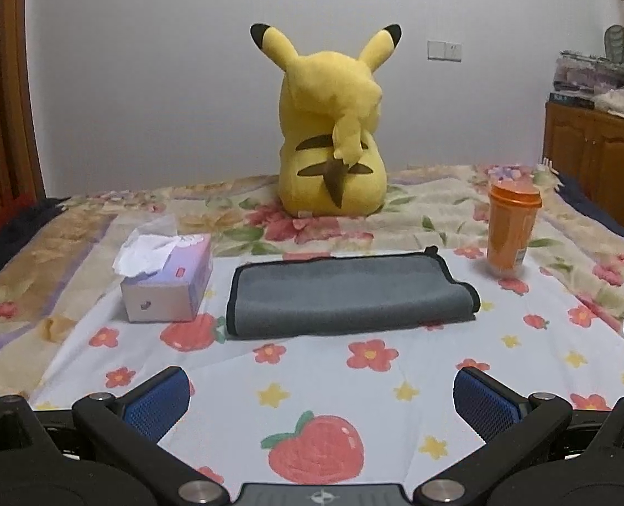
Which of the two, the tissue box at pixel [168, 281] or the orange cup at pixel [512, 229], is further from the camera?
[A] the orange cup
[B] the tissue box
A
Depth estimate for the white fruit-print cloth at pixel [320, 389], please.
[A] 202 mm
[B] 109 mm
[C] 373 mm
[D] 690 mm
C
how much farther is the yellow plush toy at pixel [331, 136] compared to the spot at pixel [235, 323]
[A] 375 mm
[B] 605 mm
A
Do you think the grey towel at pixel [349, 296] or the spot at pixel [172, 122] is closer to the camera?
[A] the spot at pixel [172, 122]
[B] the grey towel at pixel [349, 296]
B
